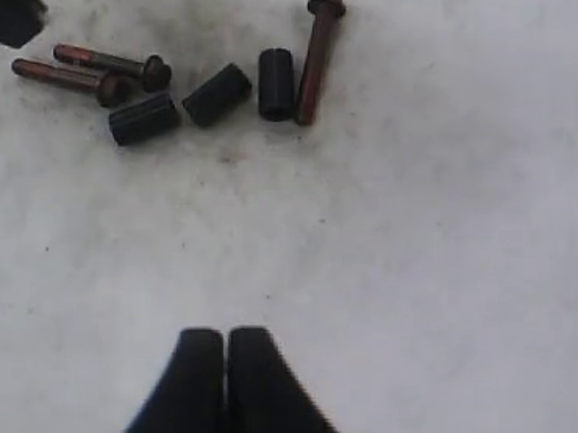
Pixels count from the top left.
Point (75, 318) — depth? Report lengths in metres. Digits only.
0.370
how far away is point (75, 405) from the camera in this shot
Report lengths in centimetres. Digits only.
35.5
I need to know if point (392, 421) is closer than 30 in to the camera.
yes
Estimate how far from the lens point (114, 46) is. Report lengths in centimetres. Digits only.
42.3
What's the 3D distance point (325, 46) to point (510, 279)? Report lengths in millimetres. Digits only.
145
